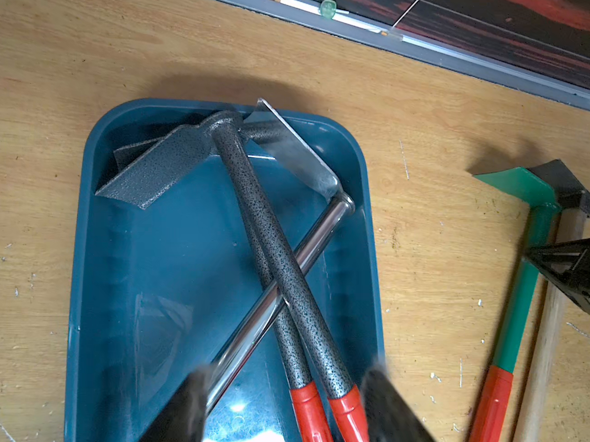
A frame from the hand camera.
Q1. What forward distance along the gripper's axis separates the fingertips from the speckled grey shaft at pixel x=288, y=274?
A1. That'd be 13.8 centimeters.

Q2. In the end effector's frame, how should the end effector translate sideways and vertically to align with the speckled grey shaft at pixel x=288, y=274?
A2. Move the gripper 1.0 centimeters to the right and 6.8 centimeters down.

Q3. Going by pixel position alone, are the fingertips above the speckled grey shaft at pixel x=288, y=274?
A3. No.

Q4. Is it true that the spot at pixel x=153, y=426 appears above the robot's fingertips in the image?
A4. No.

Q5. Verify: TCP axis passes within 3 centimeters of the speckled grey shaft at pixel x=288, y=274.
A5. No.

